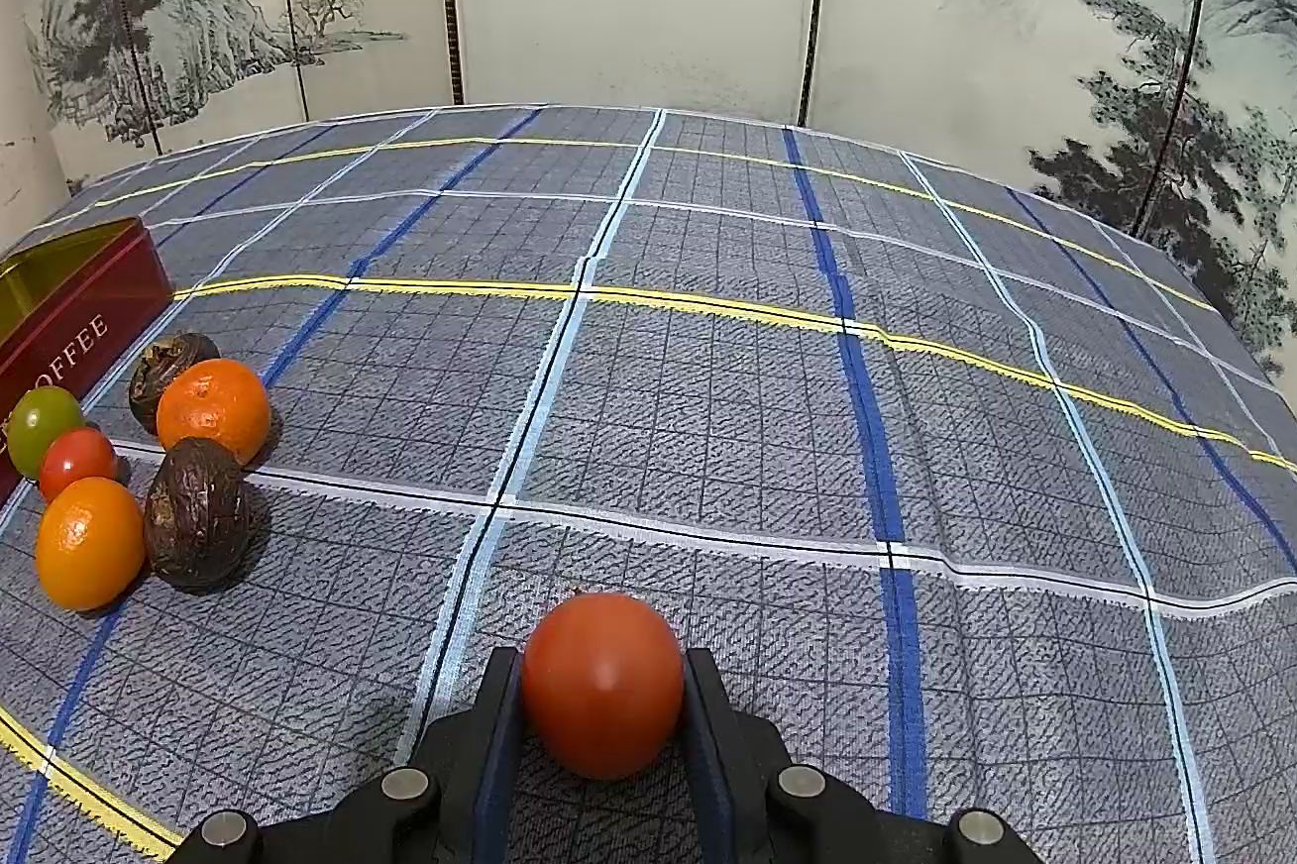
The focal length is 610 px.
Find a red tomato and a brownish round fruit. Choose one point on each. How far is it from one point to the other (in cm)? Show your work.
Red tomato: pixel (599, 673), depth ≈ 9.8 cm
Brownish round fruit: pixel (197, 503), depth ≈ 12.7 cm
Difference across the image ≈ 10.3 cm
Depth difference = 12.7 − 9.8 = 2.9 cm
Total distance = √(difference across the image² + depth difference²) = √(10.3² + 2.9²) = 10.7 cm
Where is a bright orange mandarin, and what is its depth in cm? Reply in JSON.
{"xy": [87, 543], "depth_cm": 12.0}
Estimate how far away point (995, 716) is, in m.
0.116
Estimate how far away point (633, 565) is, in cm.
14.7
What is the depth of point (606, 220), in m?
0.273
